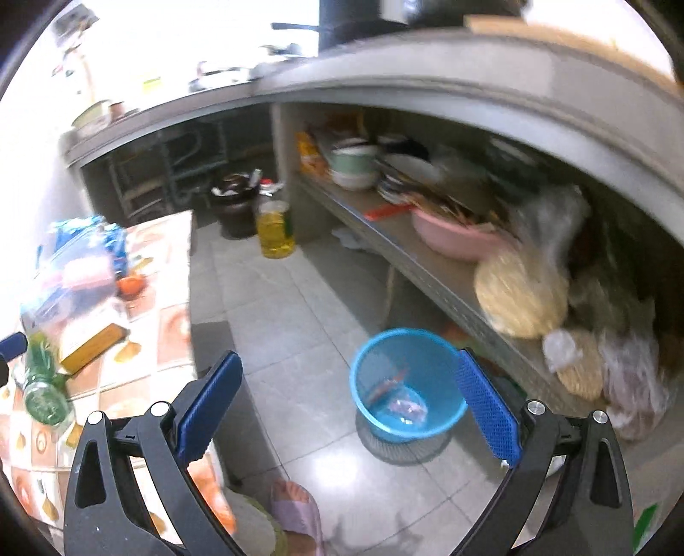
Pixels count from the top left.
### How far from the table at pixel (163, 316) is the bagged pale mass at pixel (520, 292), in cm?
53.9 centimetres.

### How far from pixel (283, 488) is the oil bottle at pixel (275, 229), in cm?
97.4 centimetres.

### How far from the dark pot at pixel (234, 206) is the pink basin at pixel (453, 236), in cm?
105.6 centimetres.

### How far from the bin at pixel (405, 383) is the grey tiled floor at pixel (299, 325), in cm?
41.1 centimetres.

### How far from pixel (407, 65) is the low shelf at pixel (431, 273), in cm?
38.1 centimetres.

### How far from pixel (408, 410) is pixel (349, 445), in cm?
18.0 centimetres.

